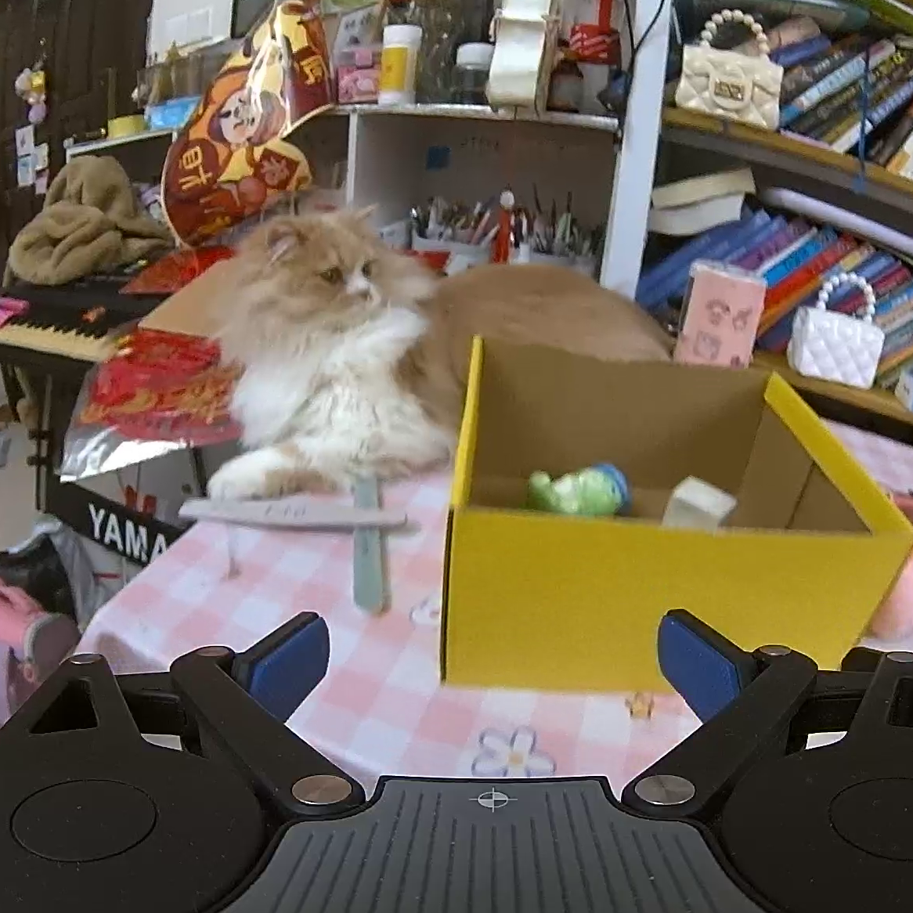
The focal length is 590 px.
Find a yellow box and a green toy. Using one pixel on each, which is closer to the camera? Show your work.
Yellow box: pixel (551, 603), depth ≈ 25.4 cm
Green toy: pixel (594, 490), depth ≈ 38.6 cm
Comparison: 25.4 < 38.6
Closer: yellow box
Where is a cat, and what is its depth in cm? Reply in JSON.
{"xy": [351, 341], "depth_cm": 42.9}
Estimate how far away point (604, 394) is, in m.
0.421
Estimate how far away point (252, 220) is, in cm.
78.7
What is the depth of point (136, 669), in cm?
28.1
